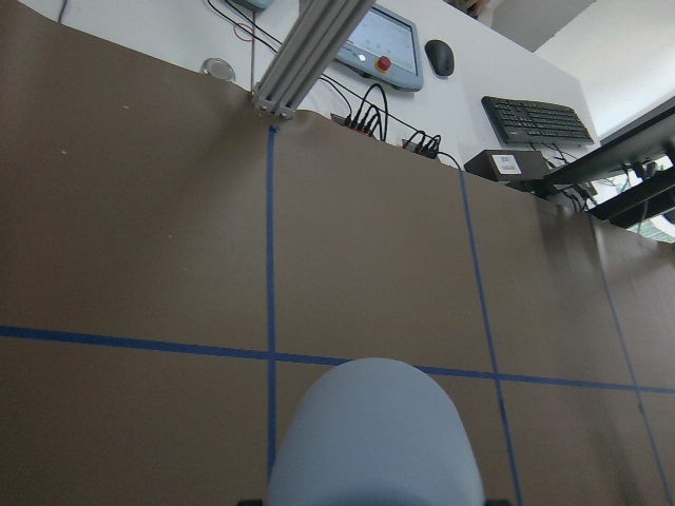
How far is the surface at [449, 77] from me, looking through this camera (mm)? 1273 mm
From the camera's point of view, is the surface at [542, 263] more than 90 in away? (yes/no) no
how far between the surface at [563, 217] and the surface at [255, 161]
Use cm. 73.8 cm
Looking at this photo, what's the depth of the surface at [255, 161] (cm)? 70.9 cm
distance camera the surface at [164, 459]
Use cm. 50.6 cm
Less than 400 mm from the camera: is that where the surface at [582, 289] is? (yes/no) no
